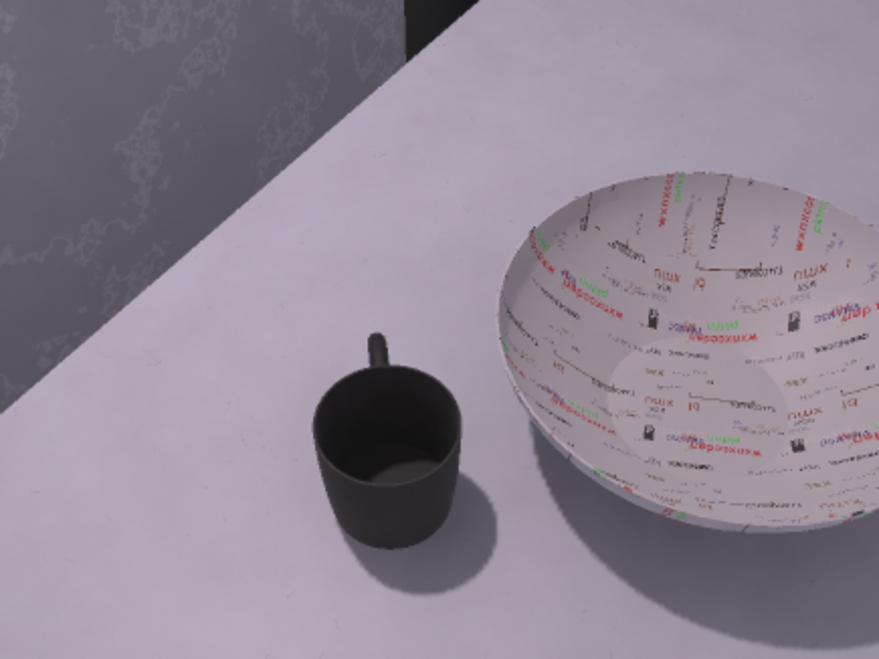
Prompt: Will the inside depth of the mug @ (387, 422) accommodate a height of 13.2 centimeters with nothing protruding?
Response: No.

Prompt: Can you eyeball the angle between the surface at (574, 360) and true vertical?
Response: 53°.

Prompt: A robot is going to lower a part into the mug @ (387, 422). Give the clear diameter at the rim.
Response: 6.8 centimeters.

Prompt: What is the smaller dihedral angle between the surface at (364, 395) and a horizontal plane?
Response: 89°.

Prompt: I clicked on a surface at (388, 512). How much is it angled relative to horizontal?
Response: 88°.

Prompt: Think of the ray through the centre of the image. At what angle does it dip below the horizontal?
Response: 49°.

